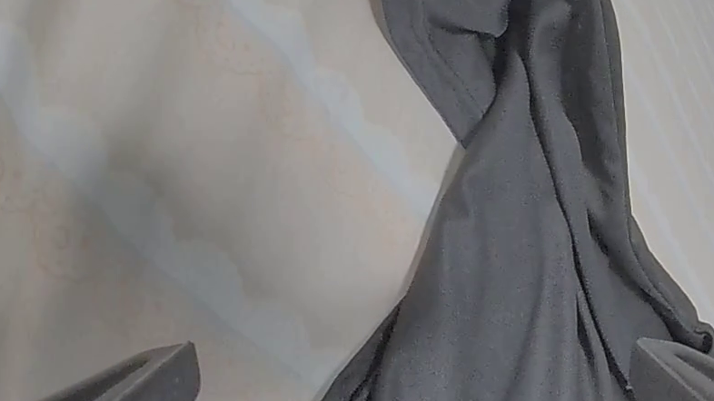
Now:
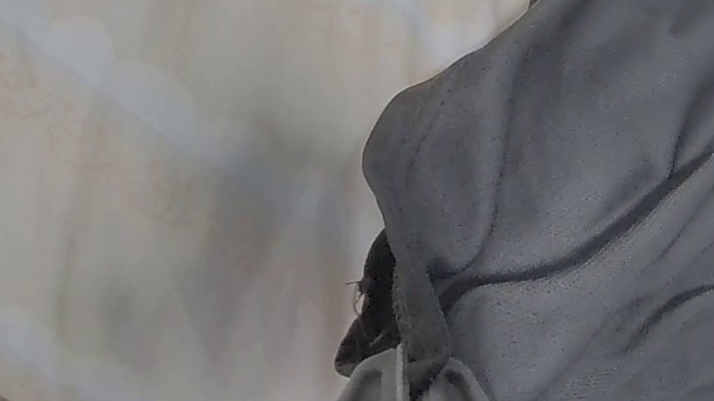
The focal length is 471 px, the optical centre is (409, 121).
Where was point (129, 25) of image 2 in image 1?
out of view
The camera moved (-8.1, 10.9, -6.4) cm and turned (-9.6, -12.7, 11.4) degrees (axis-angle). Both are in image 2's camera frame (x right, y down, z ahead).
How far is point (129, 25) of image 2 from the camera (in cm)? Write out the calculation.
Same point in image 1: out of view, so can't triangulate
Estimated depth ~ 12.0 cm
